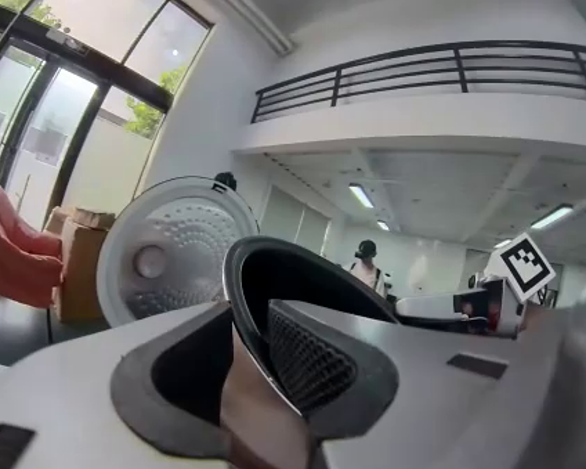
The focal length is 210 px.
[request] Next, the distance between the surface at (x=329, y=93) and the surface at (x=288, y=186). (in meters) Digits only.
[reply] 2.35
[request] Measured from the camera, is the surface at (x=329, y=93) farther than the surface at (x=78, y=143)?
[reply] yes
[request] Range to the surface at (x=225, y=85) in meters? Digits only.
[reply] 2.72
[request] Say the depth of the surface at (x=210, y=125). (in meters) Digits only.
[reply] 2.72
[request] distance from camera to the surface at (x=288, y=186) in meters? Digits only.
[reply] 4.57
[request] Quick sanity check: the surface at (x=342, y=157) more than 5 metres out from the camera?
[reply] no
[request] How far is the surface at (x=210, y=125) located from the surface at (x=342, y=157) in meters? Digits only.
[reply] 2.08
